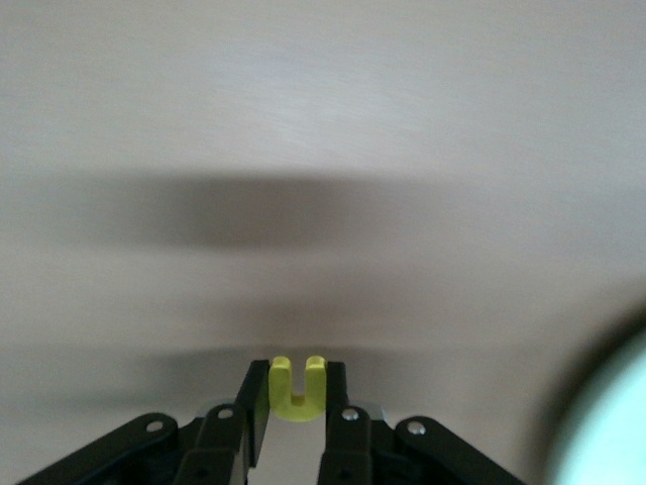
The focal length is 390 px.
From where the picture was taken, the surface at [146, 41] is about 14.4 cm away.
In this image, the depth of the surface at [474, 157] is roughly 15.9 cm.
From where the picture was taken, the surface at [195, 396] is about 17.3 cm away.
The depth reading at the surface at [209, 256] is 16.1 cm.
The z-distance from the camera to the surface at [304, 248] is 16.2 cm.
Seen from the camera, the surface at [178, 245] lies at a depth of 16.0 cm.
